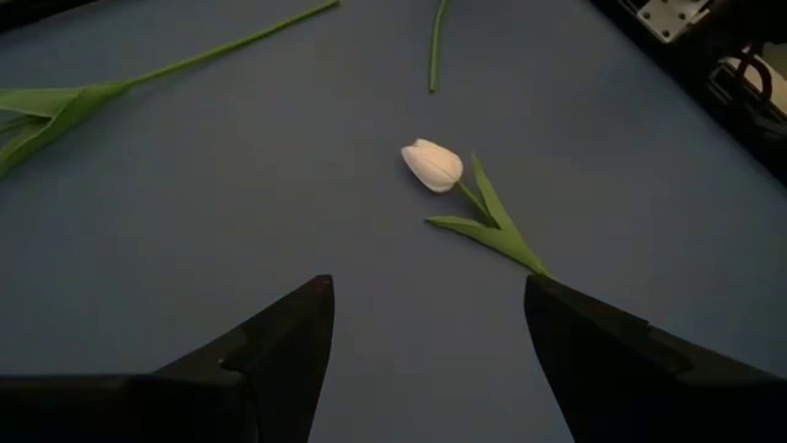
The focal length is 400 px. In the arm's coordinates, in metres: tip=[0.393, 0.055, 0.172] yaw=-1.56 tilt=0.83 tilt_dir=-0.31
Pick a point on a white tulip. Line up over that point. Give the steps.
White tulip: pixel (433, 166)
Where the gripper would land: (327, 357)
Error right in the image ≈ 0.064 m
Error up in the image ≈ 0.136 m
Image right, in the arm's axes = (cos(yaw), sin(yaw)) = (cos(-1.56), sin(-1.56)) = (0.011, -1.000)
Image up, in the arm's axes = (-sin(yaw), cos(yaw)) = (1.000, 0.011)
Move = error right × image right + error up × image up = 0.064 × (0.011, -1.000) + 0.136 × (1.000, 0.011) = (0.137, -0.063) m
Goal = tip + move = (0.393, 0.055) + (0.137, -0.063) = (0.530, -0.008) m
Distance to move = √(0.137² + (-0.063)²) = 0.151 m
Already lined up (within 0.02 m)? 0.151 ≥ 0.02, so no
